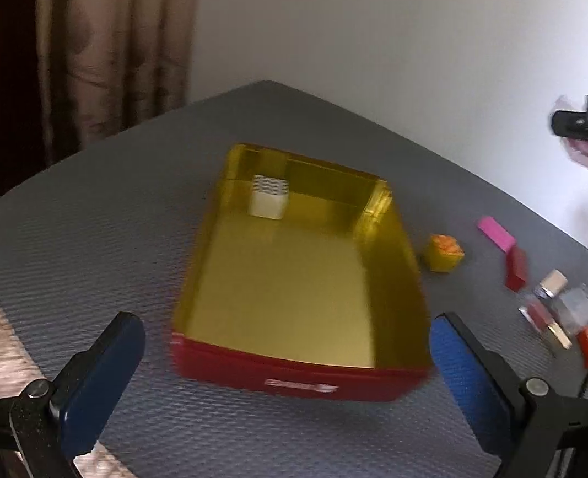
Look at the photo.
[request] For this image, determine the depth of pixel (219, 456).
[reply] 178 mm
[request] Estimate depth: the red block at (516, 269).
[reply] 384 mm
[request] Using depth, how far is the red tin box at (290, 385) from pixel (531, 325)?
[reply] 328 mm
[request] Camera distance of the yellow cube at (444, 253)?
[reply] 358 mm
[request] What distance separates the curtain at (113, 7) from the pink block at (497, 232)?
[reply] 778 mm
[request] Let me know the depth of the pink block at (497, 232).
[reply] 458 mm
